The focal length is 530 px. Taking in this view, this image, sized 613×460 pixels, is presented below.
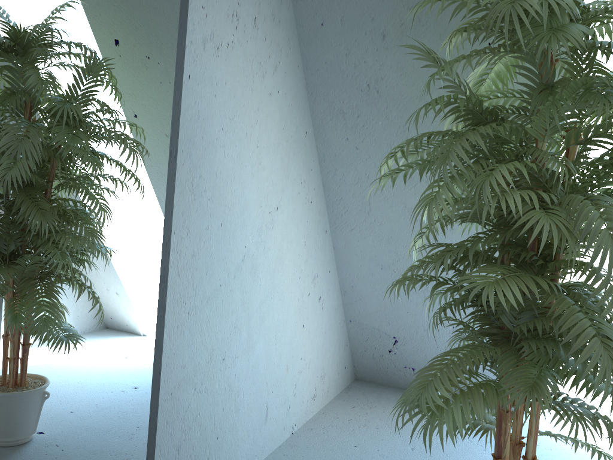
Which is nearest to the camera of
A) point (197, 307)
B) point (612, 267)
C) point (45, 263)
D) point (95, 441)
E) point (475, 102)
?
point (612, 267)

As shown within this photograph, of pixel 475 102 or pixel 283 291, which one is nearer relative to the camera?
pixel 475 102

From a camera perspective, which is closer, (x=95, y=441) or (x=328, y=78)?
(x=95, y=441)

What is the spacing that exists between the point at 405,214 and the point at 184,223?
1371 mm

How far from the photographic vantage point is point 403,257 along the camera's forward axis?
2.92 meters

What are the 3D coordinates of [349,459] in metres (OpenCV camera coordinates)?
(0.20, 1.09, 2.52)

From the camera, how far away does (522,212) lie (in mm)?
1281

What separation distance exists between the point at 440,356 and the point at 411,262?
152 cm

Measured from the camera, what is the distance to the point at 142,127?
151 centimetres

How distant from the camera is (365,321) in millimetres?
3349

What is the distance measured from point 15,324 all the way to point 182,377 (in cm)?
70

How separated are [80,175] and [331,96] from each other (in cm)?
144

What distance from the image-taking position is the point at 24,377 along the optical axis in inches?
48.0

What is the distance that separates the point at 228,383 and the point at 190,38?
4.15 ft

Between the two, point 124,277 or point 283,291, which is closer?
point 124,277

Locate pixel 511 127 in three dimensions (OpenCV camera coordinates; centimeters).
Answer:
(58, -29, 150)

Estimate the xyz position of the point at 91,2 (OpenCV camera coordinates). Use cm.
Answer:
(-53, -56, 130)

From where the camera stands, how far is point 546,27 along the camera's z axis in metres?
1.29

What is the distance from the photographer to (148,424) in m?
1.66

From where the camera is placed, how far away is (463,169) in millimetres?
1381

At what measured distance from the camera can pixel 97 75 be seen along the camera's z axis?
134 centimetres

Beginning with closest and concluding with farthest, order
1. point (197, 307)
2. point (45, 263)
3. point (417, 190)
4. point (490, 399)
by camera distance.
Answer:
point (45, 263) → point (490, 399) → point (197, 307) → point (417, 190)

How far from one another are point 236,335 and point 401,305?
1349 mm
